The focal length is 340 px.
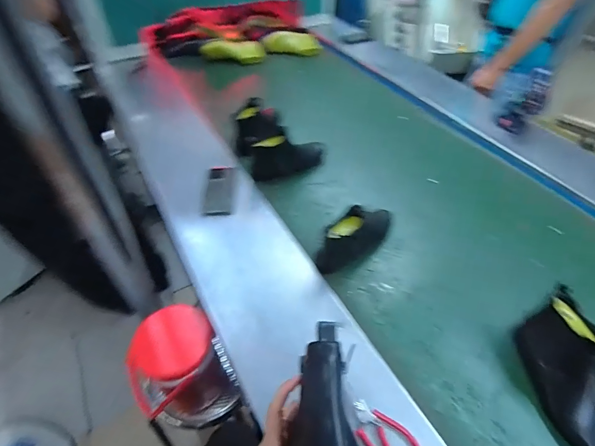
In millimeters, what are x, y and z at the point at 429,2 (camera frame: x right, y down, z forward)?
(668, -1110, 1725)

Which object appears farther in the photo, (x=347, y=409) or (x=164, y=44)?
(x=164, y=44)

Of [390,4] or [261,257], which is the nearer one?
[261,257]

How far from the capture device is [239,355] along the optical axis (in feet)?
1.917

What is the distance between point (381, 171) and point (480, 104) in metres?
0.711

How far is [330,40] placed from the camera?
1889 mm

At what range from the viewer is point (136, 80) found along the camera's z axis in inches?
55.84

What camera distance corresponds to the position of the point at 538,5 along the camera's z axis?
46.31 inches

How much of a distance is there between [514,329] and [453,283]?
141 millimetres

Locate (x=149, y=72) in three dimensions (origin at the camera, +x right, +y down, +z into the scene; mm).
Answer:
(-625, -636, 1453)

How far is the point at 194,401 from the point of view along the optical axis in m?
0.771

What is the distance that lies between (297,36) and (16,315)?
5.622ft

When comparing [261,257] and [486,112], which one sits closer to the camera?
[261,257]

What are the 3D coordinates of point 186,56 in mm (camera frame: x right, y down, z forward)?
(-505, -757, 1567)

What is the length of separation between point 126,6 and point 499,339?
166.4 centimetres

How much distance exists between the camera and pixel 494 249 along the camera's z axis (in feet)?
2.665

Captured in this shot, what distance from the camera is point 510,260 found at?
785 millimetres

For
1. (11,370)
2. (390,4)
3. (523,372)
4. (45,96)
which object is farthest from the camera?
(390,4)

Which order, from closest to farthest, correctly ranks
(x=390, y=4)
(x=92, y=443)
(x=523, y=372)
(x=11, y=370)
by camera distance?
(x=523, y=372) < (x=92, y=443) < (x=11, y=370) < (x=390, y=4)

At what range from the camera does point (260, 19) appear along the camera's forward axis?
1760mm

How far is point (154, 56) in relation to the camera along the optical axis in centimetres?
146.0

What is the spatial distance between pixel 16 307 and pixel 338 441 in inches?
66.83

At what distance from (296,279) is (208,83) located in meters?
1.265
